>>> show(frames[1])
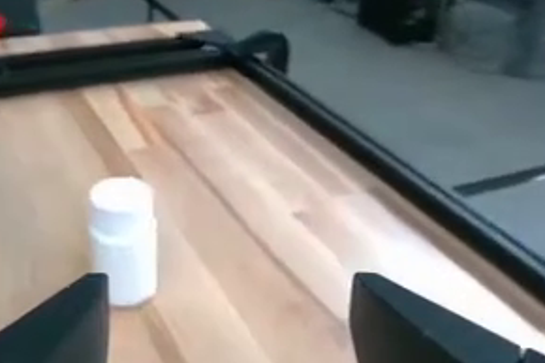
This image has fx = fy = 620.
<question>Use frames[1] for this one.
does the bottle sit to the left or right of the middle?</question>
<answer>left</answer>
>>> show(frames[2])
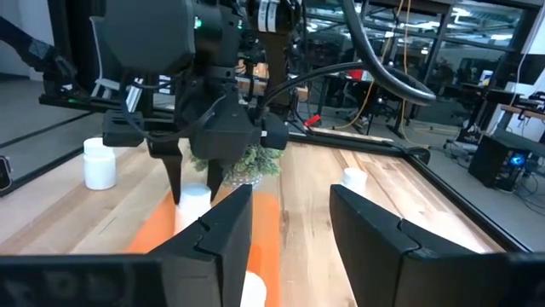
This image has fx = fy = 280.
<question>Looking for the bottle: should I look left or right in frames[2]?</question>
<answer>left</answer>
